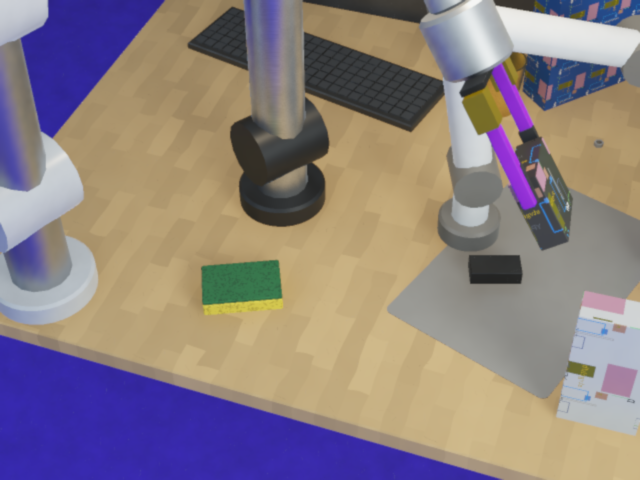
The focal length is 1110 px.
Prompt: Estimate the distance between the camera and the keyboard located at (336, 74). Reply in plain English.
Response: Its depth is about 180 centimeters.

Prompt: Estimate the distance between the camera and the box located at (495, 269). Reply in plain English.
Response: Its depth is about 148 centimeters.

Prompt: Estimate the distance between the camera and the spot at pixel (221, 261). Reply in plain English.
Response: Its depth is about 153 centimeters.

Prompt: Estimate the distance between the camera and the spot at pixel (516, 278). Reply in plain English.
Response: Its depth is about 148 centimeters.

